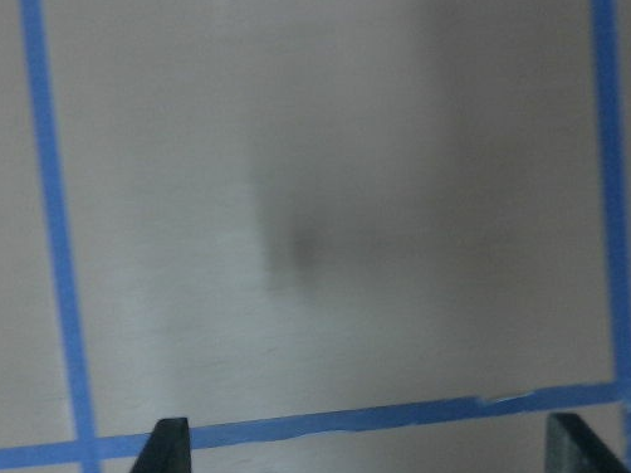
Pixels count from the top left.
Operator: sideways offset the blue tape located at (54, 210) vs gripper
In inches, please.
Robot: 5.2 inches left, approximately.
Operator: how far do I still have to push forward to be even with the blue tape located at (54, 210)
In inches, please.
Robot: 4.2 inches more.
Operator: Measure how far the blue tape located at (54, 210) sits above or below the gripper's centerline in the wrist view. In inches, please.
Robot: Just 1.9 inches up.
